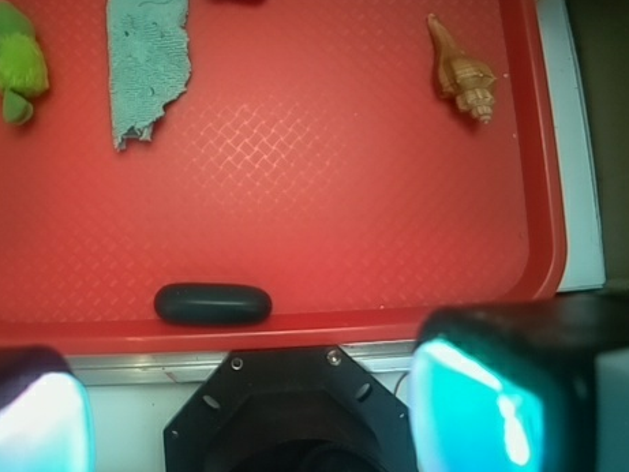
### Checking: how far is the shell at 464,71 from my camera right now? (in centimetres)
29.1 cm

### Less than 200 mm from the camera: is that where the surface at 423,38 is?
No

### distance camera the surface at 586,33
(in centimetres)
32.3 cm

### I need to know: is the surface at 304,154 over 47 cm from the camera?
No

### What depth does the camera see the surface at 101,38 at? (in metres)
0.285 m

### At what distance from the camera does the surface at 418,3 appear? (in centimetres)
31.7 cm

